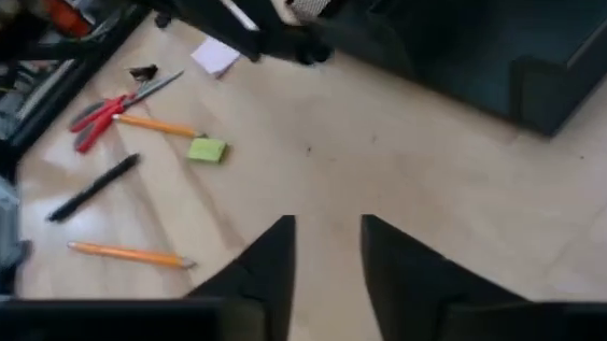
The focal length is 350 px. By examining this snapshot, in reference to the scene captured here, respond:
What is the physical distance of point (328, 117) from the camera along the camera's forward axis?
24.8 cm

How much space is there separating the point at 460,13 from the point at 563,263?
16.3cm

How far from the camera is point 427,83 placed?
8.46 inches

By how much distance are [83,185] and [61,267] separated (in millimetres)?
97

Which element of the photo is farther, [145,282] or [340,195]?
[145,282]

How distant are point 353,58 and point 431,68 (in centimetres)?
6.3

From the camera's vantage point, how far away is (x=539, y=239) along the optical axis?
15.4 cm

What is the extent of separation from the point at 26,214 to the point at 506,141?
0.533m

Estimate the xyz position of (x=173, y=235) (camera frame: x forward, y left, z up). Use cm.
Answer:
(27.4, 10.3, -5.1)

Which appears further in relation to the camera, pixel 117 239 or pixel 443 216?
pixel 117 239

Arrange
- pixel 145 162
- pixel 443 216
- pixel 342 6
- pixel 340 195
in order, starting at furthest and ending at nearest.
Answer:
pixel 145 162 > pixel 342 6 > pixel 340 195 > pixel 443 216

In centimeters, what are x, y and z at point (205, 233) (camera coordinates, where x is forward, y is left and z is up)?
(25.7, 7.4, -4.7)

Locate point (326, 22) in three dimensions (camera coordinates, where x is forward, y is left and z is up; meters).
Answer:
(0.257, -0.017, 0.110)

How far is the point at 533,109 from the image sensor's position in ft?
0.534

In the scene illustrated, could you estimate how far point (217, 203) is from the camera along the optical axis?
264mm

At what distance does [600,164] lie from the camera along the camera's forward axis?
156 millimetres

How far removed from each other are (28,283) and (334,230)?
0.351m

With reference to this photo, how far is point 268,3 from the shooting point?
140 millimetres

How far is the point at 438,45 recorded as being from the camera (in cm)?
22.5

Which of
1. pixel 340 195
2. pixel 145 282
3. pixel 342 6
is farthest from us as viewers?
pixel 342 6

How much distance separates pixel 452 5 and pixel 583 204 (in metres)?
0.143

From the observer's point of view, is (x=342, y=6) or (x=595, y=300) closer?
(x=595, y=300)

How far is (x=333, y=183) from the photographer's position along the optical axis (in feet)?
0.724
